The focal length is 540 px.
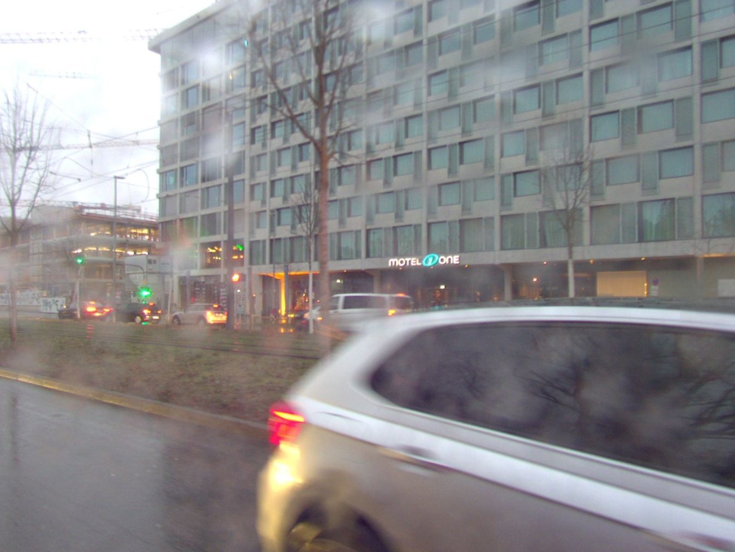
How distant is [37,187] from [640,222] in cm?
3256

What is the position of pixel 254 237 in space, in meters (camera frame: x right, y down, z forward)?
(-11.38, -3.75, 53.71)

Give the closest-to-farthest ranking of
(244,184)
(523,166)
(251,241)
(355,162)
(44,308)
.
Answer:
(355,162) → (523,166) → (251,241) → (244,184) → (44,308)

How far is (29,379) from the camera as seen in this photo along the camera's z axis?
28.3 feet

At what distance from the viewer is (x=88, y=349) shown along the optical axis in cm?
1430

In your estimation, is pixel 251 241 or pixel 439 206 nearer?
pixel 439 206

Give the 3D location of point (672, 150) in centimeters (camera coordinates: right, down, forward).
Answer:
(1765, -708, 3394)

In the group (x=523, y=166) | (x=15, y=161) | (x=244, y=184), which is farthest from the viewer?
(x=244, y=184)

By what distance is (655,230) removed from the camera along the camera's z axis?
1105 inches

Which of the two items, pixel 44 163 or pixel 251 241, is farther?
pixel 251 241

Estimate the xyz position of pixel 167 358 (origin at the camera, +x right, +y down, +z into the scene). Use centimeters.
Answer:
(-454, 182, 1196)

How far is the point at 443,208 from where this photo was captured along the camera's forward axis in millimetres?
41672

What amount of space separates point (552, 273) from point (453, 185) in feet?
30.6

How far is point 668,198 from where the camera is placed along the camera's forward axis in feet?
110

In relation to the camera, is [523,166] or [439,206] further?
[439,206]

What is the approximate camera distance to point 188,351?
13818mm

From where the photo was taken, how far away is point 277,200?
2049 inches

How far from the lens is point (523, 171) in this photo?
38.4 metres

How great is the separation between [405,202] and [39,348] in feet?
108

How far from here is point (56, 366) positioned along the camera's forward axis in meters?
10.1

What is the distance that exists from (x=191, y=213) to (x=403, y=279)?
100ft

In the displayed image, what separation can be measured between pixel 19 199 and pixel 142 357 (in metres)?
4.97

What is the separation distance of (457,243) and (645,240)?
11.8 m
